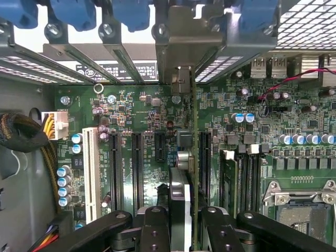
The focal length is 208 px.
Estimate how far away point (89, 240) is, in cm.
7.9
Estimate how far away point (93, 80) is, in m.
0.166
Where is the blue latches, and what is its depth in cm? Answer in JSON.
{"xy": [79, 13], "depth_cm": 6.7}
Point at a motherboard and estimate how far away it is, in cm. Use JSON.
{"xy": [142, 107], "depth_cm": 18.8}
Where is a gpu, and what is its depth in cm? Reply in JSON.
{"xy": [181, 181], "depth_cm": 12.5}
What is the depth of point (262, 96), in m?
0.171
